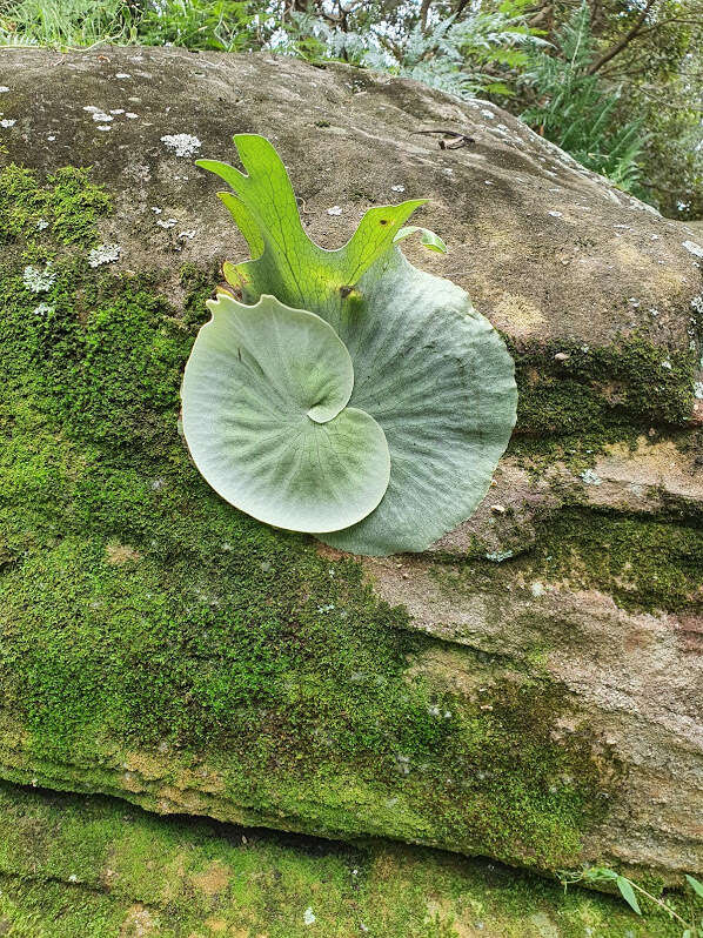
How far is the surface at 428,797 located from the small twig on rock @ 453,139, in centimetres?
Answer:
Approximately 61.8 cm
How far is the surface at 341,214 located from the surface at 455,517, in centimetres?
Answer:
Approximately 26.9 cm
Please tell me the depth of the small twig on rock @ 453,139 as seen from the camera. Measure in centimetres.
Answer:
Approximately 80.5 cm
